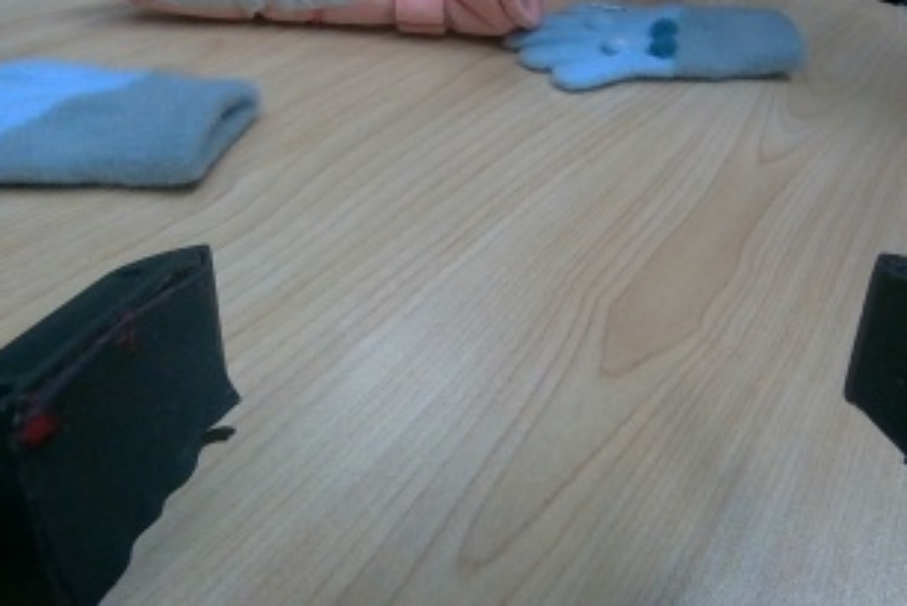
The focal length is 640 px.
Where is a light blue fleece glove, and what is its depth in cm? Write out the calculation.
Location: (598, 42)
Opposite edges: (519, 52), (796, 30)
Size in pixels = sqrt((796 - 519)^2 + (52 - 30)^2) = 278 px
True size: about 12.9 cm
Distance = focal length * true size / size in pixels = 640 * 12.9 / 278 = 29.7 cm
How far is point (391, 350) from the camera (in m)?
0.16
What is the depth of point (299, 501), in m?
0.13
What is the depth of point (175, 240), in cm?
18.5
